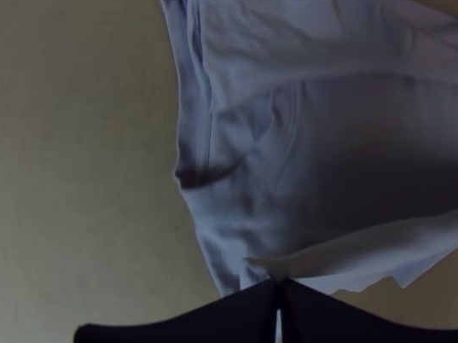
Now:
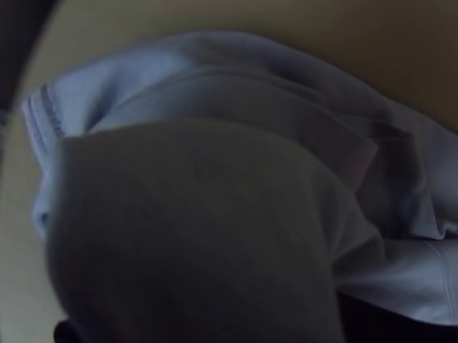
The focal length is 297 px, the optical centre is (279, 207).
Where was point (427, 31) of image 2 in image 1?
out of view
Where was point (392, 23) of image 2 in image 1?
out of view
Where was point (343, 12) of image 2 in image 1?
out of view
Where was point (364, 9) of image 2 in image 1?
out of view
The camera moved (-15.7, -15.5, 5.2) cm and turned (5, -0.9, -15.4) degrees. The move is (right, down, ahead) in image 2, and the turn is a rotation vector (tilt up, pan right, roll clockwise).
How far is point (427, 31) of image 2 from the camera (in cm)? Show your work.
In image 1: out of view, so can't triangulate
Depth ≈ 16.6 cm
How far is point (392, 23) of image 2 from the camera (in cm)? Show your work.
In image 1: out of view, so can't triangulate
Depth ≈ 15.9 cm
